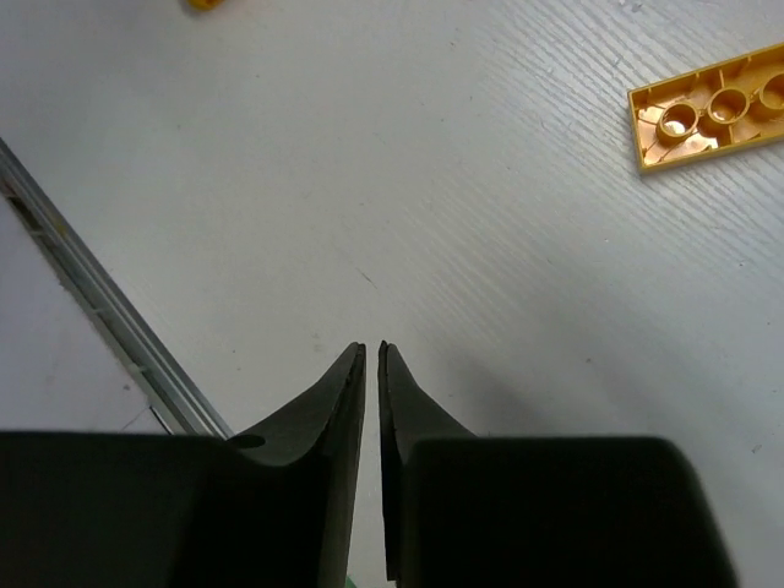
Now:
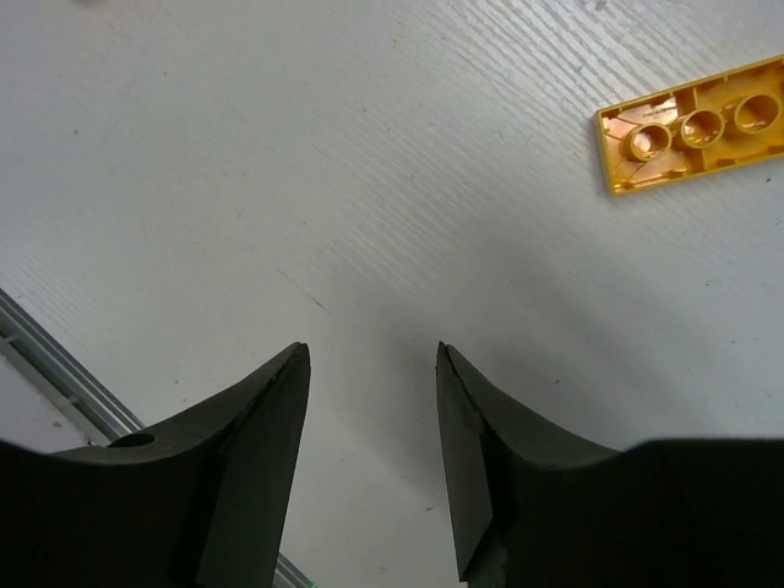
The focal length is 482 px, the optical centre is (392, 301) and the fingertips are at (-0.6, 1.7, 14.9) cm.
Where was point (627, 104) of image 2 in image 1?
[656, 85]
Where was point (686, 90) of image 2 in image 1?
[711, 71]
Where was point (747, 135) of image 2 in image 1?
[772, 112]
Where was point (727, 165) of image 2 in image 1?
[753, 139]
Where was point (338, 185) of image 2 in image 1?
[394, 170]
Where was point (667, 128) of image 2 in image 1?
[693, 105]
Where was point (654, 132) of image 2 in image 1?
[683, 112]
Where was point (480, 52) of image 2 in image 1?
[527, 51]
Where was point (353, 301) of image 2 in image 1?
[398, 276]
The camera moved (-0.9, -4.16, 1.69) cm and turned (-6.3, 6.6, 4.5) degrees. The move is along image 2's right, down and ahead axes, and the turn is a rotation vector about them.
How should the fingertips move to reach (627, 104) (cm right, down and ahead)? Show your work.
In image 1: (656, 85)
Lens distortion: small
Corrected for the turn = (656, 85) rotated by (6.3, -6.6, -4.5) degrees = (581, 13)
Shift in y = 13 - 104 = -91 px
Pixels from centre = 13 - 301 = -288 px
Depth = (focal length · move down - pixels from centre · move ahead) / shift = (482 · (-4.16) - (-288) · 1.69) / (-91) = (-2005.12 - (-486.72)) / (-91) = -1518.4 / (-91) = 16.7 cm
Right of the camera ≈ 8.3 cm
Down from the camera ≈ -6.9 cm
From the fingertips = (right, down, depth) - fingertips = (8.3, -6.9, 16.7) - (-0.6, 1.7, 14.9) = (8.9, -8.6, 1.8) cm
Between the fingers? no
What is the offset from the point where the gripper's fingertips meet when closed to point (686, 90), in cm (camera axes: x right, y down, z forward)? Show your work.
In image 1: (711, 71)
Lens distortion: small
Corrected for the turn = (711, 71) rotated by (6.3, -6.6, -4.5) degrees = (633, -3)
Shift in y = -3 - 90 = -93 px
Pixels from centre = -3 - 301 = -304 px
Depth = (focal length · move down - pixels from centre · move ahead) / shift = (482 · (-4.16) - (-304) · 1.69) / (-93) = (-2005.12 - (-513.76)) / (-93) = -1491.36 / (-93) = 16.0 cm
Right of the camera ≈ 9.9 cm
Down from the camera ≈ -7.2 cm
From the fingertips = (right, down, depth) - fingertips = (9.9, -7.2, 16.0) - (-0.6, 1.7, 14.9) = (10.5, -8.9, 1.1) cm
Between the fingers? no
